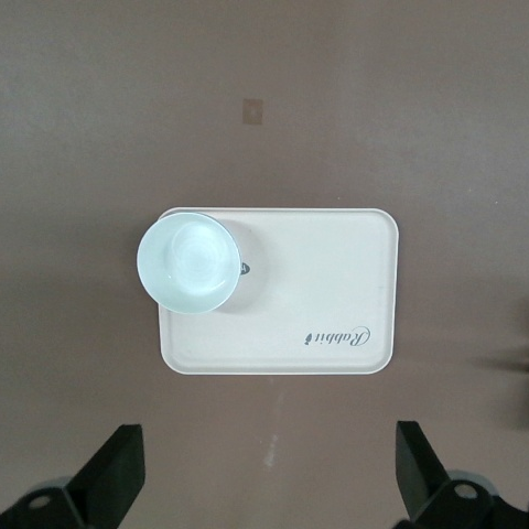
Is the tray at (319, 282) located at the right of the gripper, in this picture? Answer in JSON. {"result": true}
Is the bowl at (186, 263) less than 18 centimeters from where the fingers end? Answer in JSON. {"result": false}
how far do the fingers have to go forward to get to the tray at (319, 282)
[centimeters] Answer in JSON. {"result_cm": 39.6}
